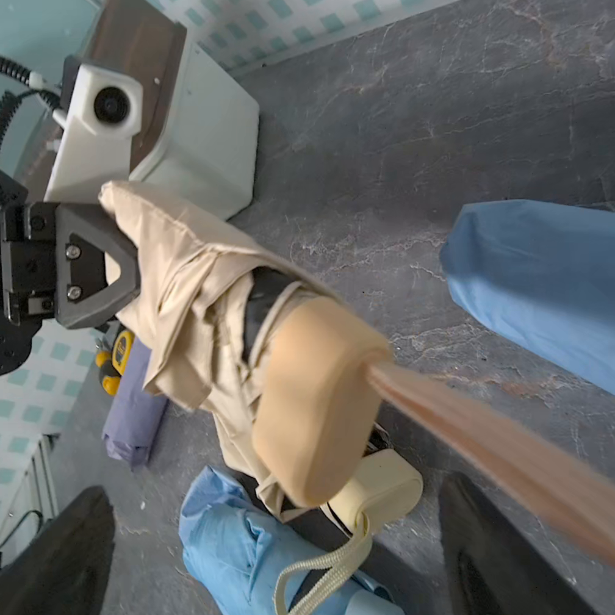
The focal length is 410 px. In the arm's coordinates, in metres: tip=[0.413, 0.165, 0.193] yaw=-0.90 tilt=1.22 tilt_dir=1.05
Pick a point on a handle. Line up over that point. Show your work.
Handle: pixel (311, 399)
Where the gripper would land: (536, 554)
Gap right in the picture ≈ 0.011 m (measured in the arm's xy plane; from this camera angle, the point appears left of the landing spot)
Gap up in the picture ≈ 0.024 m
Picture right, in the arm's axes = (cos(yaw), sin(yaw)) = (cos(-0.90), sin(-0.90)) = (0.622, -0.783)
Picture up, in the arm's axes = (-sin(yaw), cos(yaw)) = (0.783, 0.622)
Move = gap right * picture right + gap up * picture up = 0.011 * (0.622, -0.783) + 0.024 * (0.783, 0.622) = (0.026, 0.006) m
Goal = tip + move = (0.413, 0.165) + (0.026, 0.006) = (0.439, 0.171) m
Distance to move = sqrt(0.026^2 + 0.006^2) = 0.027 m
Lined up to begin with (within 0.02 m)? 0.027 >= 0.02, so no
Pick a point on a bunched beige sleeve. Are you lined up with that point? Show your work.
Bunched beige sleeve: pixel (185, 260)
Where the gripper would land: (536, 554)
Gap right in the picture ≈ -0.024 m
Gap up in the picture ≈ 0.074 m
Picture right, in the arm's axes = (cos(yaw), sin(yaw)) = (cos(-0.90), sin(-0.90)) = (0.622, -0.783)
Picture up, in the arm's axes = (-sin(yaw), cos(yaw)) = (0.783, 0.622)
Move = gap right * picture right + gap up * picture up = -0.024 * (0.622, -0.783) + 0.074 * (0.783, 0.622) = (0.043, 0.065) m
Goal = tip + move = (0.413, 0.165) + (0.043, 0.065) = (0.456, 0.230) m
Distance to move = sqrt(0.043^2 + 0.065^2) = 0.078 m
Lined up (within 0.02 m)? 0.078 >= 0.02, so no
